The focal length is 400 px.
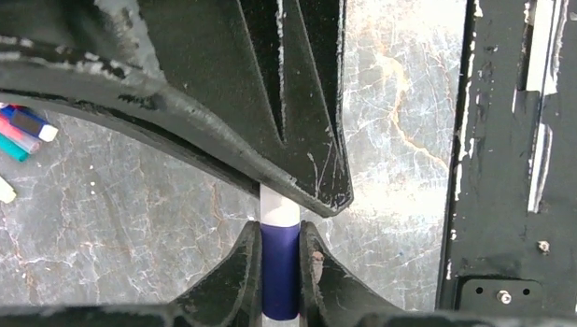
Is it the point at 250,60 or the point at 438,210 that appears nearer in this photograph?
the point at 250,60

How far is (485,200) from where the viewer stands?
0.33 m

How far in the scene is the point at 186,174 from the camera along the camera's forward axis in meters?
0.33

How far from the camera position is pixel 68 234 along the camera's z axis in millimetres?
331

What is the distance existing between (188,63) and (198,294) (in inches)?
1.89

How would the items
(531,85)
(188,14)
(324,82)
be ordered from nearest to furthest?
1. (188,14)
2. (324,82)
3. (531,85)

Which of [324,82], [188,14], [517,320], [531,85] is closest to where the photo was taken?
[517,320]

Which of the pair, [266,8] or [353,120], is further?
[353,120]

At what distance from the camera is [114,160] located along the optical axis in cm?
32.4

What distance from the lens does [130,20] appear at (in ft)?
0.23

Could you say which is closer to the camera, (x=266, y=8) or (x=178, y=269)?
(x=266, y=8)

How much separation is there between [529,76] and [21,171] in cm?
41.4

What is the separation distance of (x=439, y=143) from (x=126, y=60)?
29.8 cm

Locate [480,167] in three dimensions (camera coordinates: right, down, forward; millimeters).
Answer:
(156, 4, 328)

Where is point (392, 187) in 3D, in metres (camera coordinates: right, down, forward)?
(0.085, 0.020, 0.330)

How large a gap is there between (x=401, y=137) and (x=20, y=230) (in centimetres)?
32.2

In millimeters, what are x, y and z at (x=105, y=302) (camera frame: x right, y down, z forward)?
(-157, 119, 339)

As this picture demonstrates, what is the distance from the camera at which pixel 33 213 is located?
32.9 cm

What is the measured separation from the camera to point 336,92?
0.396 ft

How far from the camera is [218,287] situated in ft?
0.28

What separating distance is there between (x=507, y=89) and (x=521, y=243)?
0.420 ft

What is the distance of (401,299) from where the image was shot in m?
0.34

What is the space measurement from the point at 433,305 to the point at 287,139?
0.29m
